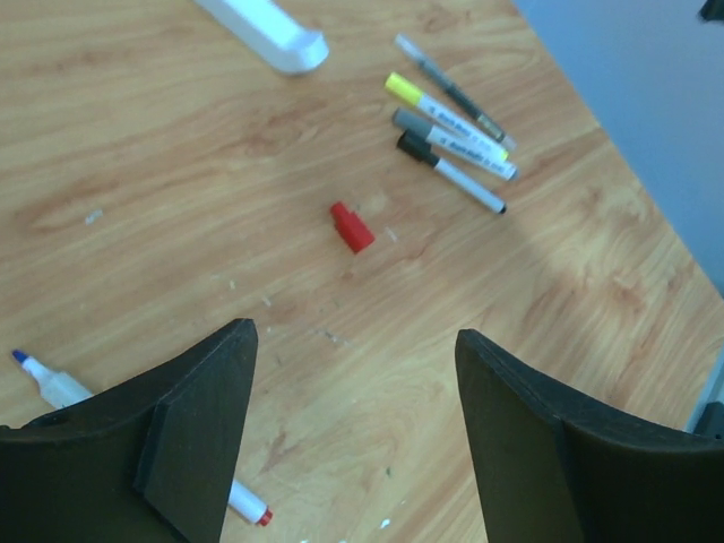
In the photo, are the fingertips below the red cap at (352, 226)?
yes
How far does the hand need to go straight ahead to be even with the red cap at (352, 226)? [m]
0.139
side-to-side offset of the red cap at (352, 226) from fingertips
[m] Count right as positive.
-0.004
